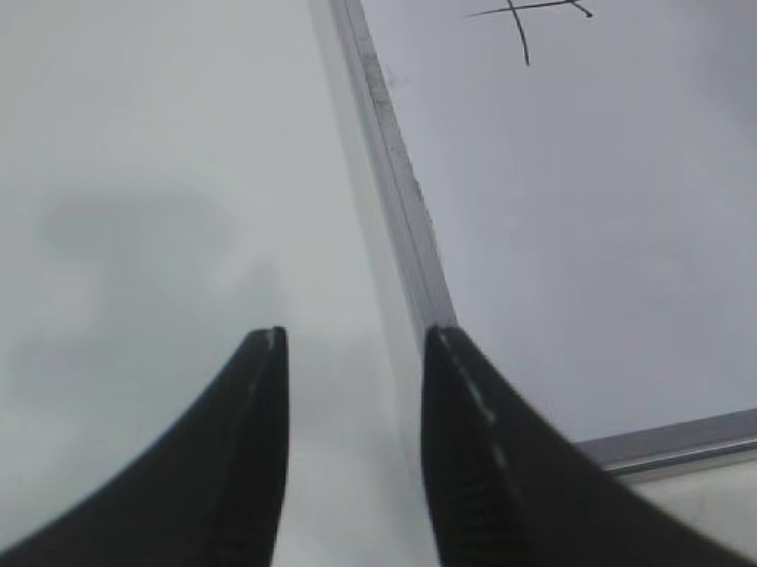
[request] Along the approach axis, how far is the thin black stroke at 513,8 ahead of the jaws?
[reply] 41.2 cm.
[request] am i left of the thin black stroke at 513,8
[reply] yes
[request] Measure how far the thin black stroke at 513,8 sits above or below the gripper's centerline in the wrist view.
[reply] Offset is 1.3 cm up.
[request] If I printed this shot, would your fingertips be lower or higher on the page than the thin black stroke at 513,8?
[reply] The fingertips are lower in the shot.
